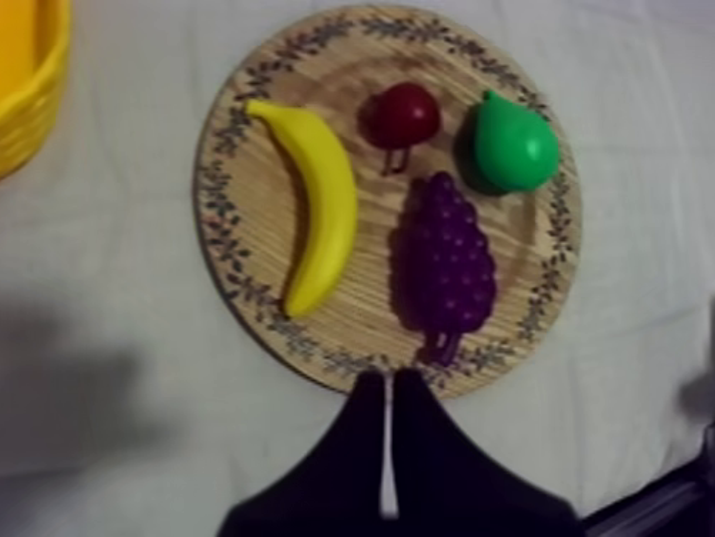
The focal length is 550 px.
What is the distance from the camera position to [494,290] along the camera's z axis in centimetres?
39.3

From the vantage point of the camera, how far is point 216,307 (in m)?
0.38

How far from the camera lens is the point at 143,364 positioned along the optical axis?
356mm

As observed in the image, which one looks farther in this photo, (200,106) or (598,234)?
(598,234)

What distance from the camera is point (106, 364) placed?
347 mm

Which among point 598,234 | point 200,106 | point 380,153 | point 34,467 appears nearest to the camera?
point 34,467

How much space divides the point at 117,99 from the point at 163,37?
0.203ft

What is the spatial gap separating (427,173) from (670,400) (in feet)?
1.15

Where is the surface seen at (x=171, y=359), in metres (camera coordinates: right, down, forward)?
(-0.128, 0.062, 0.362)

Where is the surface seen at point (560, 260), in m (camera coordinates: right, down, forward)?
(0.175, -0.007, 0.456)

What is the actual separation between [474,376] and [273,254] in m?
0.18

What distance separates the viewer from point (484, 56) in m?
0.46

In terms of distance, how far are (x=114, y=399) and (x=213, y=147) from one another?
18.9cm

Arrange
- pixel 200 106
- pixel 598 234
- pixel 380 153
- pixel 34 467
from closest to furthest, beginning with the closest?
pixel 34 467, pixel 200 106, pixel 380 153, pixel 598 234

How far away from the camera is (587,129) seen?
0.50 metres

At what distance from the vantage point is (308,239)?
15.80 inches

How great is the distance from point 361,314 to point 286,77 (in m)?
0.19

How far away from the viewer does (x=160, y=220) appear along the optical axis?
370 millimetres

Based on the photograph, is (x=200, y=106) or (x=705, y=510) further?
(x=705, y=510)

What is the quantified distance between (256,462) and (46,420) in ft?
0.50

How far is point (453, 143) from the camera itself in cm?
44.7

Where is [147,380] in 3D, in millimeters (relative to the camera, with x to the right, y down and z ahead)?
(-144, 76, 355)

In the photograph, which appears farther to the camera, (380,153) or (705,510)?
(705,510)
